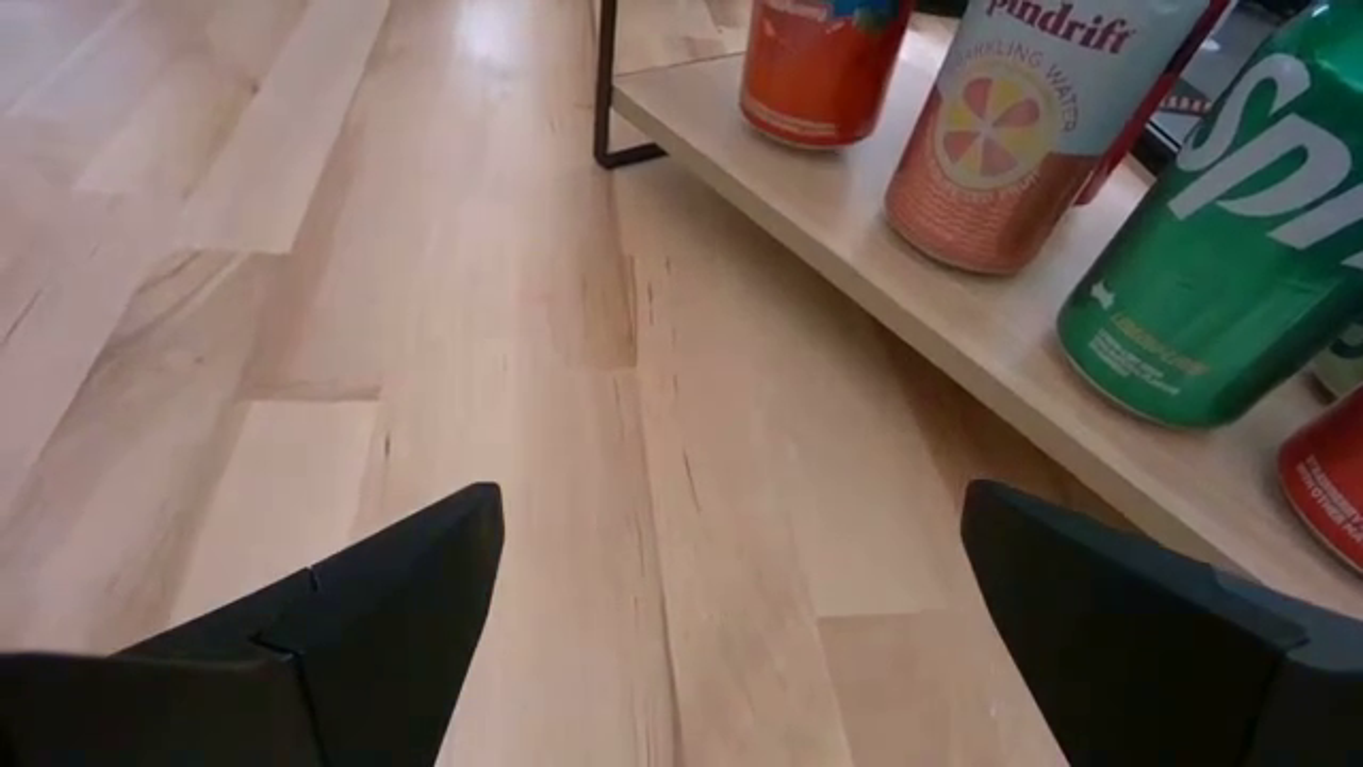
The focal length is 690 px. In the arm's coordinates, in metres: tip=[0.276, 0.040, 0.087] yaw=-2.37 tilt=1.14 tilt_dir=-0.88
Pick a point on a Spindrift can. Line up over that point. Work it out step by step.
Spindrift can: pixel (1023, 128)
Where the gripper would land: (654, 729)
Gap right in the picture ≈ 0.105 m
Gap up in the picture ≈ 0.158 m
Picture right, in the arm's axes = (cos(yaw), sin(yaw)) = (cos(-2.37), sin(-2.37)) = (-0.717, -0.697)
Picture up, in the arm's axes = (-sin(yaw), cos(yaw)) = (0.697, -0.717)
Move = gap right * picture right + gap up * picture up = 0.105 * (-0.717, -0.697) + 0.158 * (0.697, -0.717) = (0.035, -0.186) m
Target = tip + move = (0.276, 0.040) + (0.035, -0.186) = (0.311, -0.146) m
Length of the move = sqrt(0.035^2 + (-0.186)^2) = 0.189 m
Lined up to begin with (within 0.02 m)? 0.189 >= 0.02, so no
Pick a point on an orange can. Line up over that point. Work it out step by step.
Orange can: pixel (820, 62)
Where the gripper would land: (654, 729)
Gap right in the picture ≈ 0.053 m
Gap up in the picture ≈ 0.238 m
Picture right, in the arm's axes = (cos(yaw), sin(yaw)) = (cos(-2.37), sin(-2.37)) = (-0.717, -0.697)
Picture up, in the arm's axes = (-sin(yaw), cos(yaw)) = (0.697, -0.717)
Move = gap right * picture right + gap up * picture up = 0.053 * (-0.717, -0.697) + 0.238 * (0.697, -0.717) = (0.128, -0.208) m
Target = tip + move = (0.276, 0.040) + (0.128, -0.208) = (0.404, -0.168) m
Length of the move = sqrt(0.128^2 + (-0.208)^2) = 0.244 m
Lined up to begin with (within 0.02 m)? 0.244 >= 0.02, so no
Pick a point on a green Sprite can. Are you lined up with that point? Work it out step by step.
Green Sprite can: pixel (1225, 235)
Where the gripper would land: (654, 729)
Gap right in the picture ≈ 0.139 m
Gap up in the picture ≈ 0.097 m
Picture right, in the arm's axes = (cos(yaw), sin(yaw)) = (cos(-2.37), sin(-2.37)) = (-0.717, -0.697)
Picture up, in the arm's axes = (-sin(yaw), cos(yaw)) = (0.697, -0.717)
Move = gap right * picture right + gap up * picture up = 0.139 * (-0.717, -0.697) + 0.097 * (0.697, -0.717) = (-0.032, -0.166) m
Target = tip + move = (0.276, 0.040) + (-0.032, -0.166) = (0.244, -0.126) m
Length of the move = sqrt((-0.032)^2 + (-0.166)^2) = 0.169 m
Lined up (within 0.02 m)? 0.169 >= 0.02, so no
